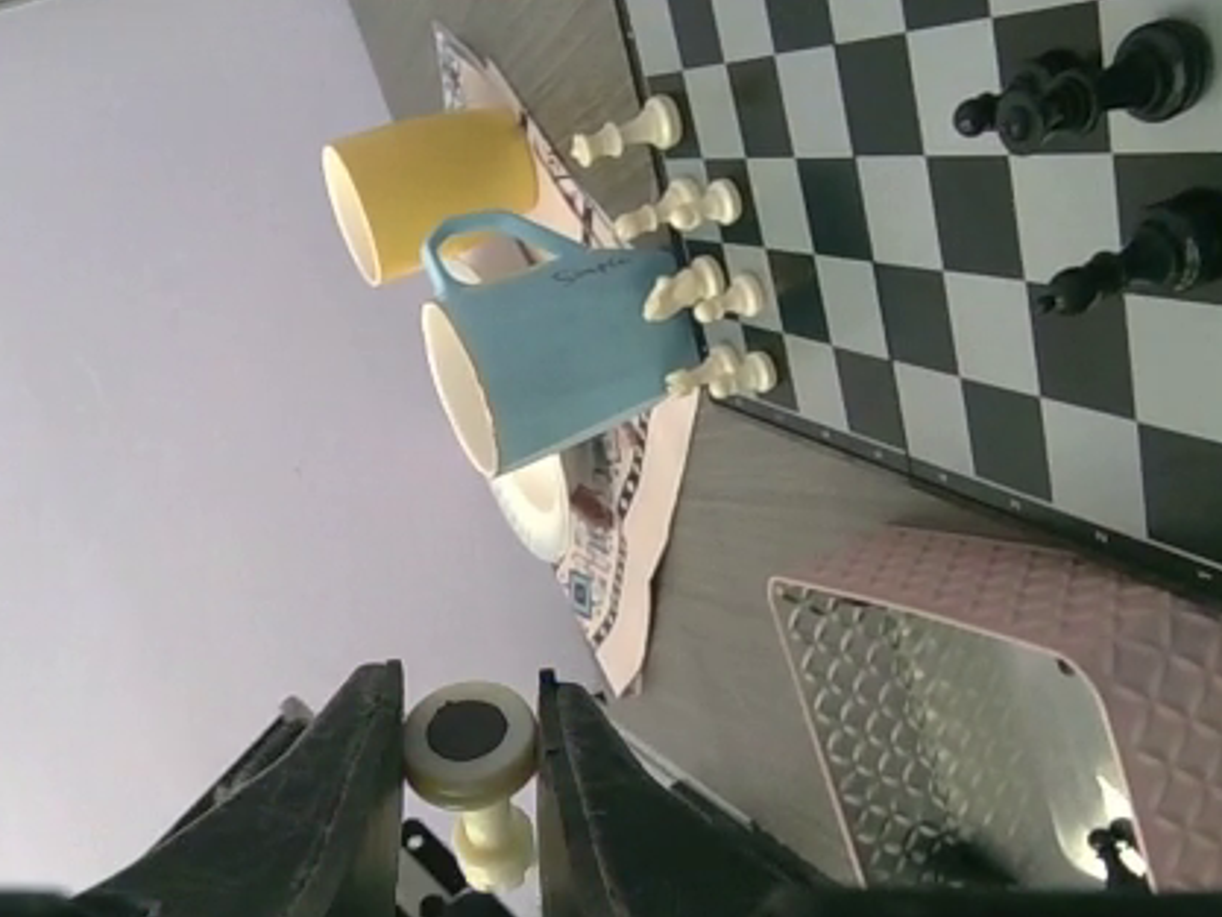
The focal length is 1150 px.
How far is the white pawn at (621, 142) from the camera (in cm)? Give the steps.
True size ≈ 4.0 cm
Edges: (581, 162), (678, 114)
Size in pixels = √((678 − 581)² + (162 − 114)²) = 108 px
Distance from the camera = focal length × true size ÷ size in pixels = 1150 × 4.0 ÷ 108 = 42.6 cm
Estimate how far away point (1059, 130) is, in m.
0.215
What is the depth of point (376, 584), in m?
0.995
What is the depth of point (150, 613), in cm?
95.6
